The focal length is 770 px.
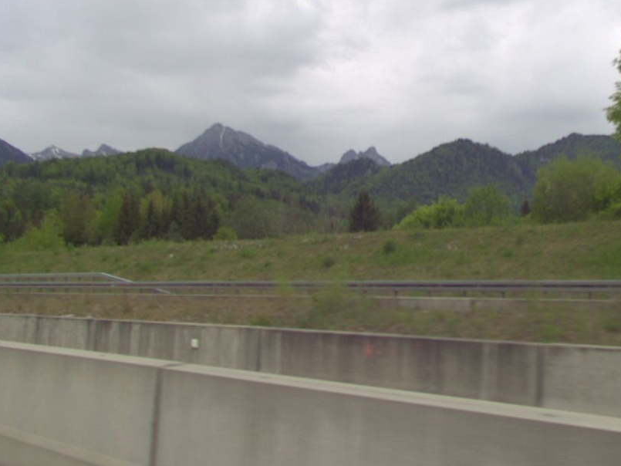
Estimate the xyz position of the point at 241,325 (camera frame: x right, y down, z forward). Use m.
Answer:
(-0.83, 1.10, 9.50)

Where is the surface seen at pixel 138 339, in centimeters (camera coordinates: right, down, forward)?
(-225, 138, 1034)

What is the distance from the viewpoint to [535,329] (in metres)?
6.94

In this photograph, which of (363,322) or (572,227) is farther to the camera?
(572,227)

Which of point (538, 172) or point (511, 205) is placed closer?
point (538, 172)

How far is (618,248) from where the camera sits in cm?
2604

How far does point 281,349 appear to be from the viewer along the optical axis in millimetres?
8386

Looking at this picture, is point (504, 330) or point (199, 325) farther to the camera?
point (199, 325)

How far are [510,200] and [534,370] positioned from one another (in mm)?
32640

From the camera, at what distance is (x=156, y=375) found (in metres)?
9.83

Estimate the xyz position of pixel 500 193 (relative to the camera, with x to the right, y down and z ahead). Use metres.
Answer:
(9.27, -1.88, 36.89)

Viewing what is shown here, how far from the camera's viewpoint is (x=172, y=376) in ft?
31.4

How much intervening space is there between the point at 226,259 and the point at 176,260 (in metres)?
5.44

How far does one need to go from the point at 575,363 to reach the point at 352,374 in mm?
2409

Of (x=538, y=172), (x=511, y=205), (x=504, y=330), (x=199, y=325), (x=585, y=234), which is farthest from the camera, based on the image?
(x=511, y=205)

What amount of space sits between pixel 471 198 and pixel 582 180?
5692 mm

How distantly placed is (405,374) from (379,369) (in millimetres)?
340

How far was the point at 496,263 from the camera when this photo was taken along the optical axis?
28758 millimetres

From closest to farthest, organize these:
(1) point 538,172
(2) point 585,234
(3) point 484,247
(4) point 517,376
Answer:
(4) point 517,376, (2) point 585,234, (3) point 484,247, (1) point 538,172

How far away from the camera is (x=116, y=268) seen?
4711 centimetres

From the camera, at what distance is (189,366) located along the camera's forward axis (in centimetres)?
953

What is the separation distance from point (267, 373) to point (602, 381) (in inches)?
152

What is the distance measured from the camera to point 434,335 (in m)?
7.42
